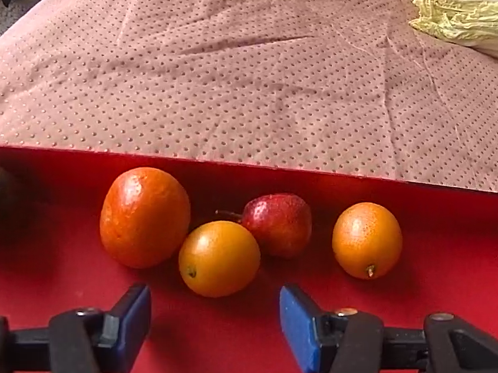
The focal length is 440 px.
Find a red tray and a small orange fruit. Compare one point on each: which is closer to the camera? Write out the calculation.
Red tray: at (481, 259), depth ≈ 21.5 cm
Small orange fruit: at (220, 259), depth ≈ 16.6 cm
Depths: 16.6 < 21.5
Closer to the camera: small orange fruit
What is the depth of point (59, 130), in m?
0.232
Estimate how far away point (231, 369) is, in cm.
16.2
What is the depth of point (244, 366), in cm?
16.4
